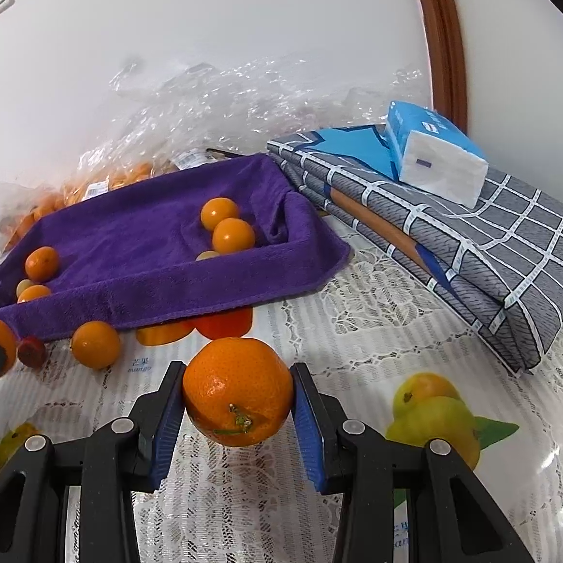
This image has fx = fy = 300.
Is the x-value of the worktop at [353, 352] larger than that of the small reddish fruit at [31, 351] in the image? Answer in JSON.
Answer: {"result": "yes"}
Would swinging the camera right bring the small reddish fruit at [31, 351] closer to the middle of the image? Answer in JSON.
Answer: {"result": "no"}
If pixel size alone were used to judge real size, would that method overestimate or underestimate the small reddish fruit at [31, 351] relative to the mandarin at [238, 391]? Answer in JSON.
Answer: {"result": "underestimate"}
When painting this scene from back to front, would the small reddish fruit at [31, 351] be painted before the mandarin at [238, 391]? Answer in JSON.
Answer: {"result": "yes"}
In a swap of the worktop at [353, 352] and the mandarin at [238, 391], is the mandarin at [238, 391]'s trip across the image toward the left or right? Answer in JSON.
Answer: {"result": "right"}
